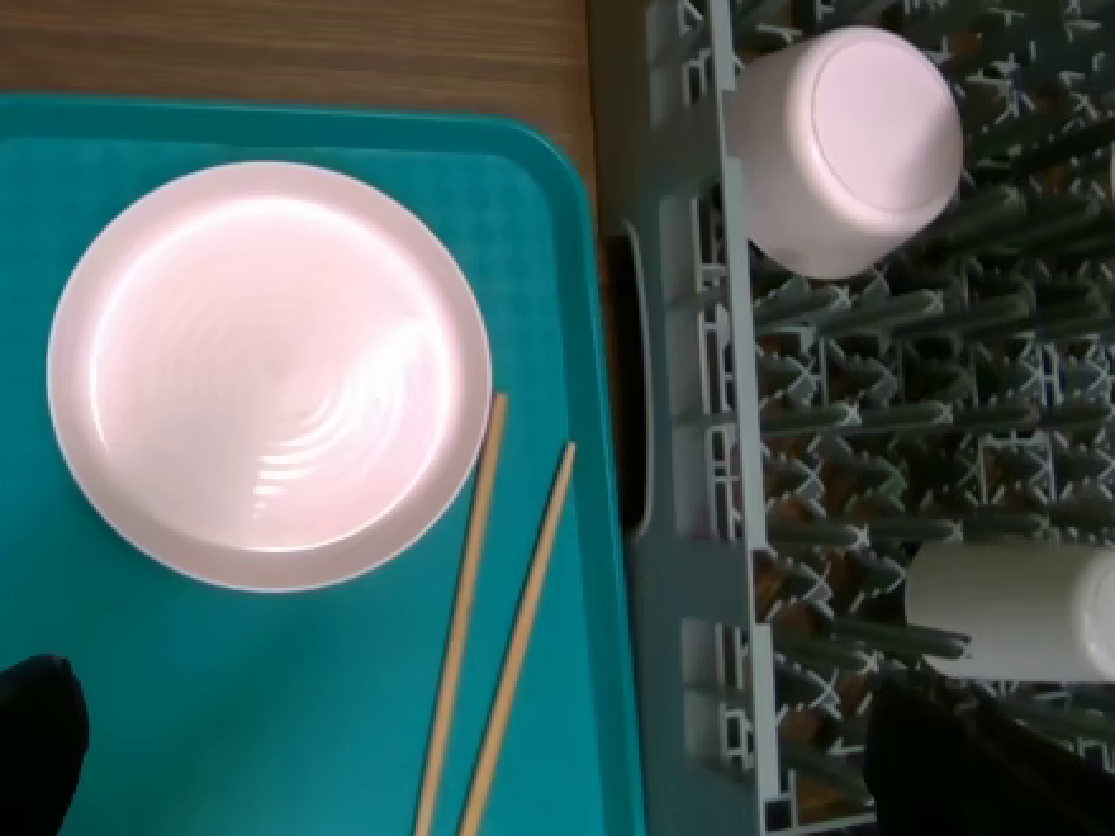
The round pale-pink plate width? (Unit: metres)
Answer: 0.19 metres.
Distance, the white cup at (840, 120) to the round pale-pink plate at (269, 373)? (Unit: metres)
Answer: 0.28 metres.
